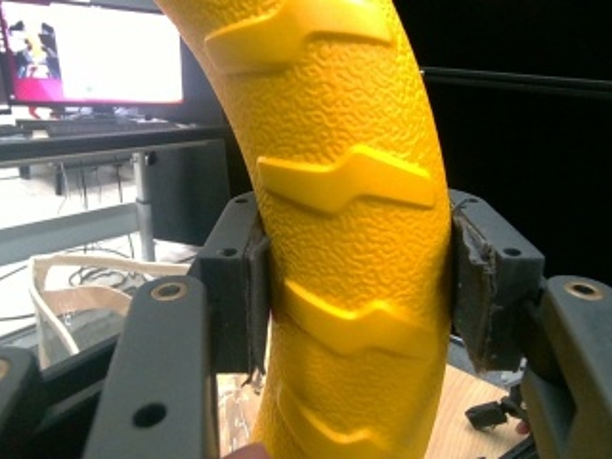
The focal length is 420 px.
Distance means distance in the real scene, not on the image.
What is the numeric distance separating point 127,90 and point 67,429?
1881 mm

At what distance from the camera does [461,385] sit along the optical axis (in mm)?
540

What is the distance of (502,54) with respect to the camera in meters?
1.056

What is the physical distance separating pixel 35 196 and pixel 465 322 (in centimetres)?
355.4

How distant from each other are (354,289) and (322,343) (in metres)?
0.014

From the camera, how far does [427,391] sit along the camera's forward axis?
0.094 metres

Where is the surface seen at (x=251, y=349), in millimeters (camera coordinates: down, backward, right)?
(24, -84, -11)

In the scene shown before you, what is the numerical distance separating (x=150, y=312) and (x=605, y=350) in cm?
7.1

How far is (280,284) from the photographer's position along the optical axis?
0.091 meters

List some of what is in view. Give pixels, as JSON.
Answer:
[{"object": "yellow ring", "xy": [349, 218]}]

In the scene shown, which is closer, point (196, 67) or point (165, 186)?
point (196, 67)

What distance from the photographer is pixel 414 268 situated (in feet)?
0.279

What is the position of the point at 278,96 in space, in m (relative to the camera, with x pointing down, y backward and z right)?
(-0.025, -0.079, -0.005)

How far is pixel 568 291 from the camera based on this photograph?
7.2 centimetres

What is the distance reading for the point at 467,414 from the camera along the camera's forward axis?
1.525ft

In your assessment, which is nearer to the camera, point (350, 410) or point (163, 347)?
point (163, 347)

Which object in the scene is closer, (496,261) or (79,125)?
(496,261)

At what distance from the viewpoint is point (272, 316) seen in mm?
98
